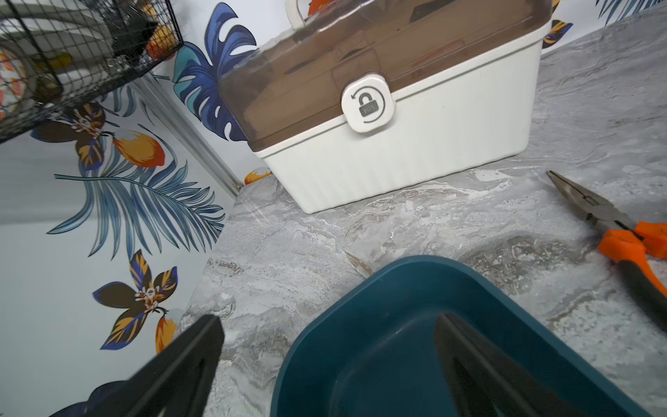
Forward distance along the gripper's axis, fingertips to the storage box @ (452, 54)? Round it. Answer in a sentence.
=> Along the gripper's pointing direction, the storage box @ (452, 54) lies ahead of the fingertips by 18 cm.
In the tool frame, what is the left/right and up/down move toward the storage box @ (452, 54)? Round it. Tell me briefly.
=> You'd move 11 cm to the right and 10 cm up.
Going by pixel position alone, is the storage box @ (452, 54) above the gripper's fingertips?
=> Yes.
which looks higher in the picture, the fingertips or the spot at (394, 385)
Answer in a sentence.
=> In the picture, the fingertips appear higher than the spot at (394, 385).
